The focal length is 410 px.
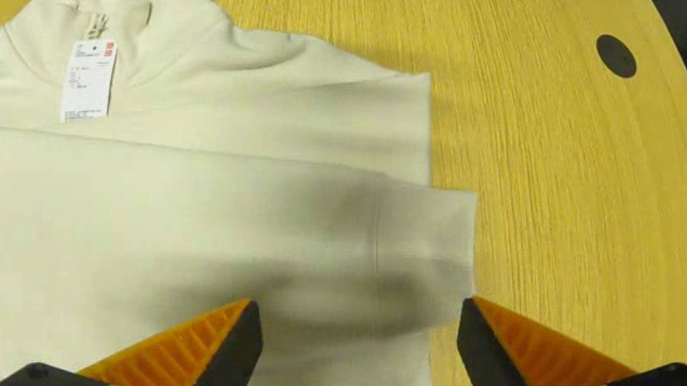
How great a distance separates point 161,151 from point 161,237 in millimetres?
60

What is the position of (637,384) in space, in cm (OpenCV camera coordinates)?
(7.1, 5.7, 6.8)

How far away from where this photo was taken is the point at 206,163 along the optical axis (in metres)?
0.231

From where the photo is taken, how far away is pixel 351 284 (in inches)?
8.88

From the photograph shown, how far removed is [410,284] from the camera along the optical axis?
0.229 metres

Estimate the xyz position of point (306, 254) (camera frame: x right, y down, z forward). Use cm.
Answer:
(-2.1, 4.0, 22.7)

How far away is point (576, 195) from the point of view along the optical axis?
258mm

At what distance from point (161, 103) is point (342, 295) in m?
0.179

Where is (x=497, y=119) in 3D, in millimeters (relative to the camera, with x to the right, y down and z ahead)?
(110, -58, 264)

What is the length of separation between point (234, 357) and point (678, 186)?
1.229 feet

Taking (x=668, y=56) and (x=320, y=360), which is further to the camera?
(x=668, y=56)

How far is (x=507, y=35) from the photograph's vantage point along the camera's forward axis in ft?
0.925

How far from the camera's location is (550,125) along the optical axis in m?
0.267

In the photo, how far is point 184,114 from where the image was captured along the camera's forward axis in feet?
0.775

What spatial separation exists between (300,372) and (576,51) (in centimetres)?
35.3

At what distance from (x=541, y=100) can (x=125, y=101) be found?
30.5cm

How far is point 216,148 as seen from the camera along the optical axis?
0.235 meters

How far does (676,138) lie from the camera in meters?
0.279

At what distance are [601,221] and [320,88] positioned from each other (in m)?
0.233
